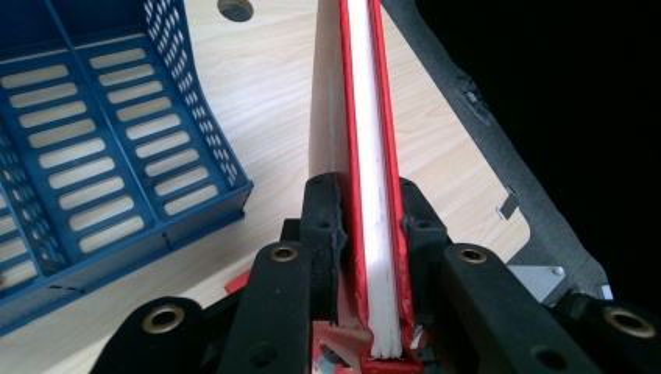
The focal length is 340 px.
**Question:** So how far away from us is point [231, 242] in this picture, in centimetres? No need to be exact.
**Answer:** 37

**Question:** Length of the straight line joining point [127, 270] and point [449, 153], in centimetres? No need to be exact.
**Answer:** 45

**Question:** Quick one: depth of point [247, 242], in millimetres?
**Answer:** 380

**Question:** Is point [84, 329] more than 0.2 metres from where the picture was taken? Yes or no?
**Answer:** yes

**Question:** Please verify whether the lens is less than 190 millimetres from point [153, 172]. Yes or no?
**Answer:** no

